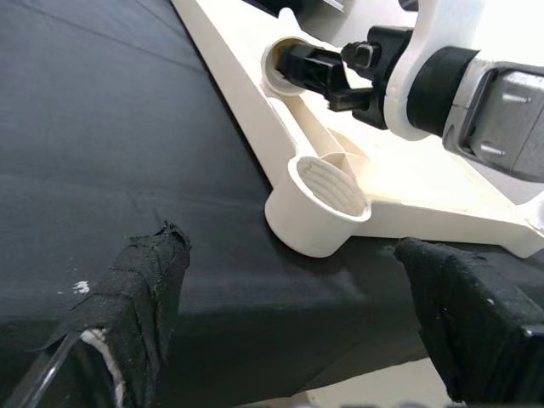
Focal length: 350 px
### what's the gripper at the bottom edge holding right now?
nothing, it's empty

### What's the camera's distance to the empty corner socket at <327, 182> in inches?
9.6 inches

### the depth at the point at <240, 182> in inches?
10.7 inches

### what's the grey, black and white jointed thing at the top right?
it's part of another robot arm with a gripper on its end.

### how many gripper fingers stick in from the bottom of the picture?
there are two.

